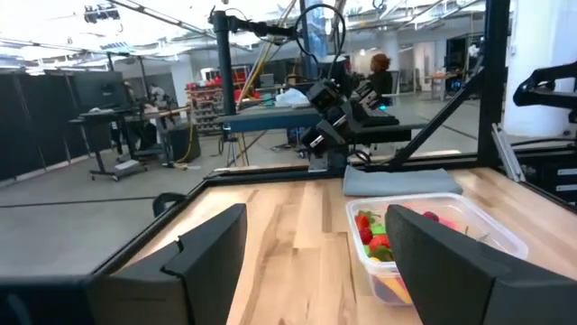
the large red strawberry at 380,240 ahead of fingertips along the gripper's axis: 0.23 m
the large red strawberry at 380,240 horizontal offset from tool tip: 0.10 m right
